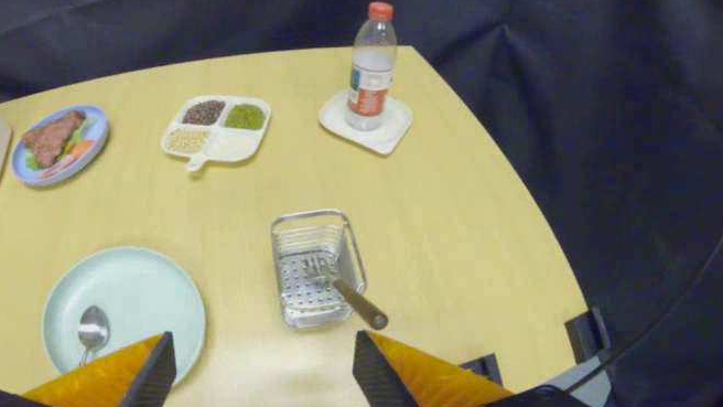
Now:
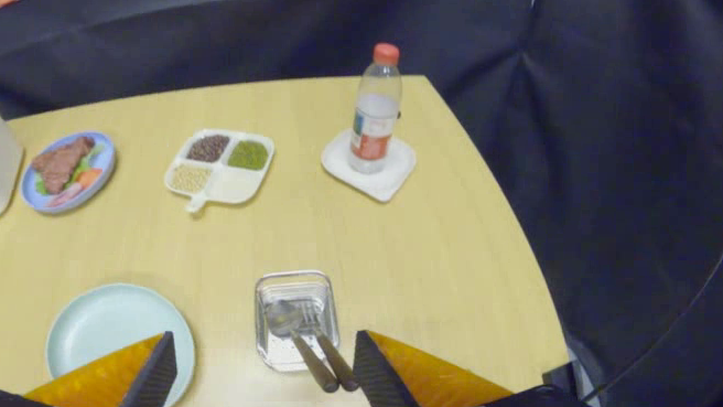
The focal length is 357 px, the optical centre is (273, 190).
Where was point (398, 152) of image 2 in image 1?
[394, 110]
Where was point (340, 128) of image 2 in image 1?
[335, 90]
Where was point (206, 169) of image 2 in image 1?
[203, 131]
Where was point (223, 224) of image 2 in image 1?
[223, 183]
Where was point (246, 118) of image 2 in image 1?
[239, 85]
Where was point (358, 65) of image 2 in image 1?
[348, 35]
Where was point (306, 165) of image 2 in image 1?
[304, 124]
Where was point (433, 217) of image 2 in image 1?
[435, 170]
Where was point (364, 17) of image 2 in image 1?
out of view
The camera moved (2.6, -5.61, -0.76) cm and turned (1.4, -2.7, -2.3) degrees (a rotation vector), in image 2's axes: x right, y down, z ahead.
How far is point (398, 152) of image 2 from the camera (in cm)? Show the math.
Match in image 1: (394, 110)
Lens distortion: too large to triangulate
Estimated depth ≈ 55.0 cm
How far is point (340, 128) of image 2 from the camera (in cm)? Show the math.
Match in image 1: (335, 90)
Lens distortion: too large to triangulate
Estimated depth ≈ 61.7 cm
